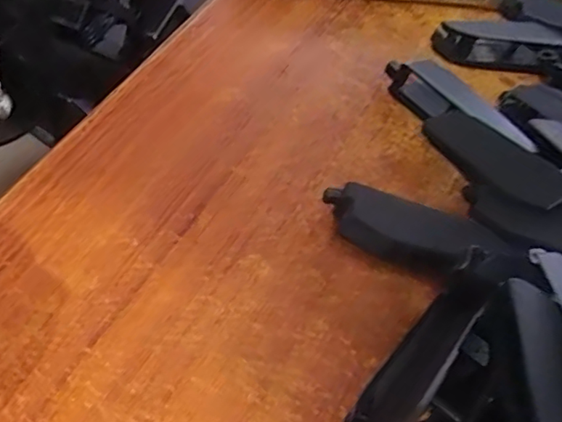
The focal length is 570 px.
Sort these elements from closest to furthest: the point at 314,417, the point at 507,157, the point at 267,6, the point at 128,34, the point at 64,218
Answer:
the point at 314,417
the point at 64,218
the point at 507,157
the point at 267,6
the point at 128,34

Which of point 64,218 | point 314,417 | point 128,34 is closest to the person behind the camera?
point 314,417

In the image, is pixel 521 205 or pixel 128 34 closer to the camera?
pixel 521 205

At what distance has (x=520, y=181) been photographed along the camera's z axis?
0.742ft

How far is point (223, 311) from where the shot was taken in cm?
20.1

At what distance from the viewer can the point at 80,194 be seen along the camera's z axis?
21.7 cm

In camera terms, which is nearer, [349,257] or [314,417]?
[314,417]

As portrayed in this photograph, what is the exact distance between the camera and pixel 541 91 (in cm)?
27.1

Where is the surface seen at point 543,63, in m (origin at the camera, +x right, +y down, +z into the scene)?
(0.128, -0.072, 0.294)

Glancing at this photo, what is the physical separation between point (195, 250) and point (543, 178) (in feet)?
0.44

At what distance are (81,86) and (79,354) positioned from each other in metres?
0.48

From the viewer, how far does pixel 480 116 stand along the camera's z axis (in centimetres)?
24.6

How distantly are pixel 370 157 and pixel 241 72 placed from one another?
73mm

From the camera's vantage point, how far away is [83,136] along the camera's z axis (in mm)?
230

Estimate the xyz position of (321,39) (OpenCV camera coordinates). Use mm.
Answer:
(19, -83, 285)

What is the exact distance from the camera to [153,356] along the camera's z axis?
18.8cm

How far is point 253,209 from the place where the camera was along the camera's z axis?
0.23 m

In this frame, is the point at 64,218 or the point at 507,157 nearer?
the point at 64,218

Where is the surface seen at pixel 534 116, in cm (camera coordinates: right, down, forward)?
(11.3, -4.2, 26.6)

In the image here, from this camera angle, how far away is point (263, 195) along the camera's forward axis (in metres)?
0.23

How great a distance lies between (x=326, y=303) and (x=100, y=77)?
464 mm

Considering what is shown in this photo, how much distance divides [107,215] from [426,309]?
126 millimetres
